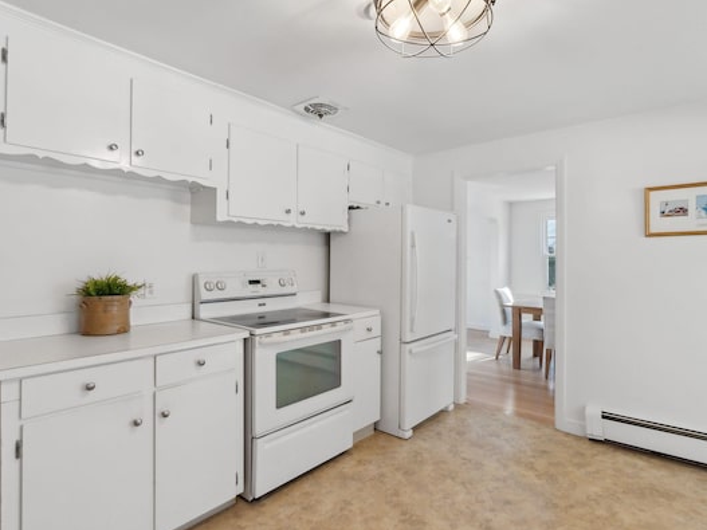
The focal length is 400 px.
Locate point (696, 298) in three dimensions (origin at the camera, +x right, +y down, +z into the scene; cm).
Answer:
(221, 21, 247)

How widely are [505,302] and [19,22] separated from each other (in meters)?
4.84

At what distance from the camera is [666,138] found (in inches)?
101

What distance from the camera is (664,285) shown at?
258 centimetres

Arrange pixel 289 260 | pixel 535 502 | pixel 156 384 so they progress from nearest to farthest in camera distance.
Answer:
pixel 156 384 < pixel 535 502 < pixel 289 260

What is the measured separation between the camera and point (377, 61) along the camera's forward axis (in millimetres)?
2047

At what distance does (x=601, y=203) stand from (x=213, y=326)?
275cm

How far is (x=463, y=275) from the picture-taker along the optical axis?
360 centimetres

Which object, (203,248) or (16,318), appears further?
(203,248)

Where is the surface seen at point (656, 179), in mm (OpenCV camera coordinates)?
(2053, -581, 2615)

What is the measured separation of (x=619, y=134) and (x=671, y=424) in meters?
2.00

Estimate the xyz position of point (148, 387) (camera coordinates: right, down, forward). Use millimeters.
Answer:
(-870, 520, 1767)

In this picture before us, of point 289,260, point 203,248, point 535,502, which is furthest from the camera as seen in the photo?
point 289,260

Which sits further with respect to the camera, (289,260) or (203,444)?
(289,260)

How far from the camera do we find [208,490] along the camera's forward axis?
197 centimetres

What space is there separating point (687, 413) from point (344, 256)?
2.58 meters

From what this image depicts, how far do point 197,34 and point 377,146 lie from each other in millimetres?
1889

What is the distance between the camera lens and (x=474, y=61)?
2011 millimetres

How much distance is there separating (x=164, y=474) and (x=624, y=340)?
2920 millimetres

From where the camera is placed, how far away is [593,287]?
2.87 meters

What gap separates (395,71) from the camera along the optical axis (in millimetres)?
2159

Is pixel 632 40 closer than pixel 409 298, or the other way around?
pixel 632 40

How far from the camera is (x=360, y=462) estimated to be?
2595mm
